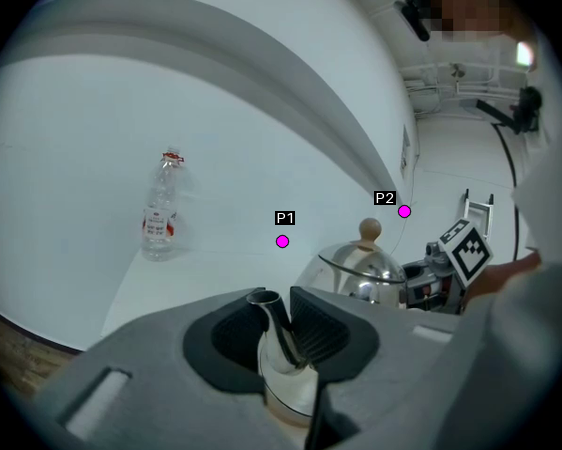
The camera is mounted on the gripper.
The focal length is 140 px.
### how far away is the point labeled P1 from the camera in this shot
65.7 centimeters

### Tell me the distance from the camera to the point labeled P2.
153.6 centimeters

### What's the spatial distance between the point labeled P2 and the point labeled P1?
188.0 centimeters

